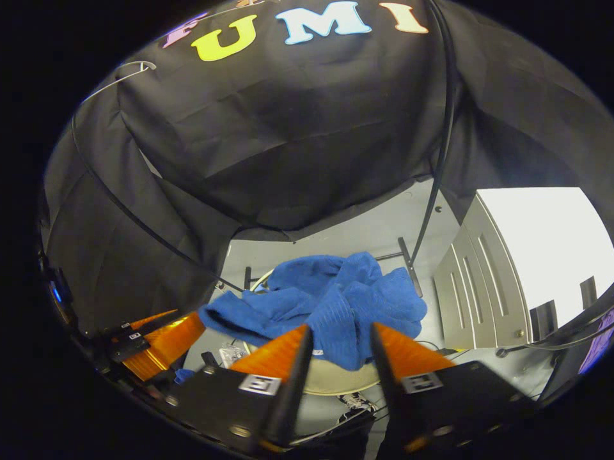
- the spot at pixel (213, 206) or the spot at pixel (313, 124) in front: The spot at pixel (313, 124).
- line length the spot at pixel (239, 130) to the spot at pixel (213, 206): 52.5 cm.
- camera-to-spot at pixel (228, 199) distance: 106.2 cm.
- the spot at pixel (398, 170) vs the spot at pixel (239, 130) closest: The spot at pixel (239, 130).
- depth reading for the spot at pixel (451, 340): 47.9 cm.
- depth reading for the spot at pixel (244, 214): 115.5 cm.
